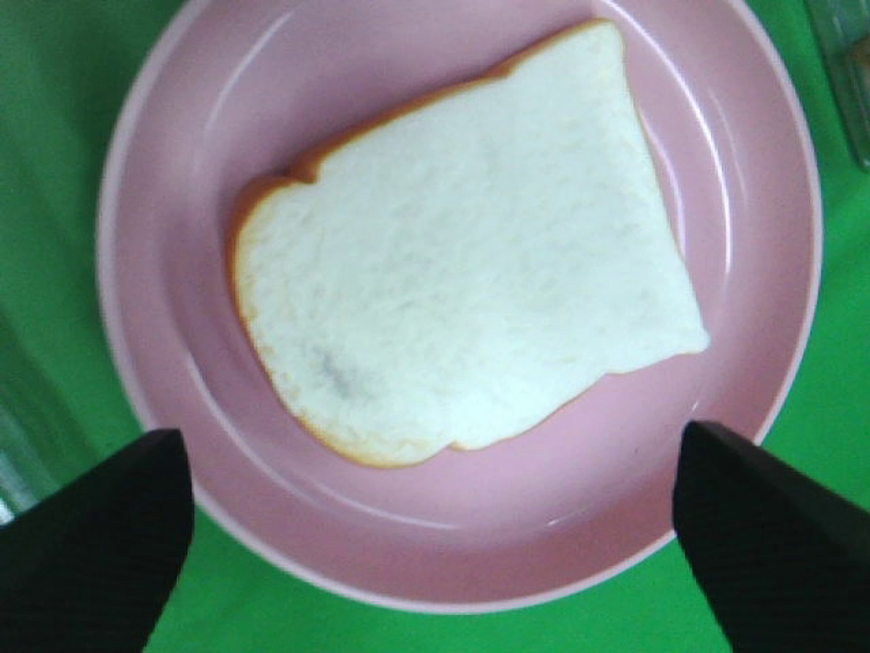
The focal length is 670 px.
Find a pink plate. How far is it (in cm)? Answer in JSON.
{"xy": [533, 517], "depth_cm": 22.6}
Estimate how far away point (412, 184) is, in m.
0.18
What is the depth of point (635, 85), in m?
0.20
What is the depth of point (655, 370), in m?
0.23
